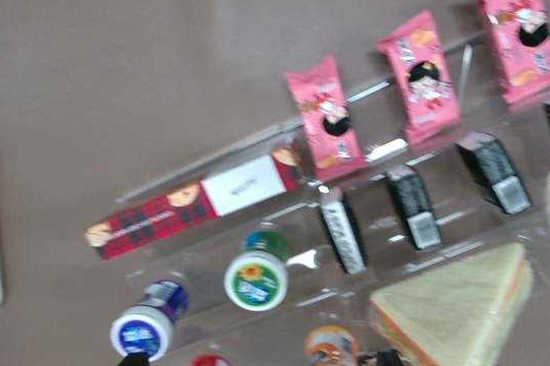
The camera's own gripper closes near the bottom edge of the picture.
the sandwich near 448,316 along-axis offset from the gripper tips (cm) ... 15
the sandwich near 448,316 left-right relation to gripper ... right
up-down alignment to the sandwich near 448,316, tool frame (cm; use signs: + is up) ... -4
